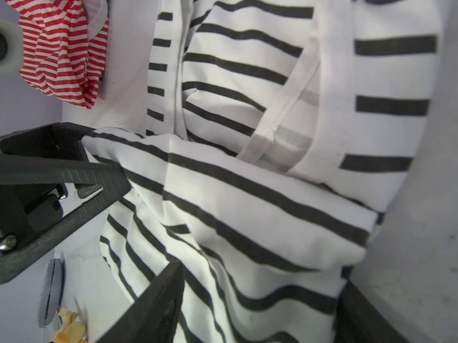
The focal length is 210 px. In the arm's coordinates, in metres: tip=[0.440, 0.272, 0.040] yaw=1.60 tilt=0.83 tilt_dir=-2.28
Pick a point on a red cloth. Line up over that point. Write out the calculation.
Red cloth: pixel (63, 59)
Going straight down, the gripper lands at: (249, 273)
Error right in the picture ≈ -0.278 m
Error up in the picture ≈ 0.170 m
Picture right, in the arm's axes = (cos(yaw), sin(yaw)) = (cos(1.60), sin(1.60)) = (-0.029, 1.000)
Picture up, in the arm's axes = (-sin(yaw), cos(yaw)) = (-1.000, -0.029)
Move = error right × picture right + error up × picture up = -0.278 × (-0.029, 1.000) + 0.170 × (-1.000, -0.029) = (-0.162, -0.283) m
Goal = tip + move = (0.440, 0.272) + (-0.162, -0.283) = (0.278, -0.011) m
Distance to move = √((-0.162)² + (-0.283)²) = 0.326 m
Already lined up (within 0.02 m)? 0.326 ≥ 0.02, so no
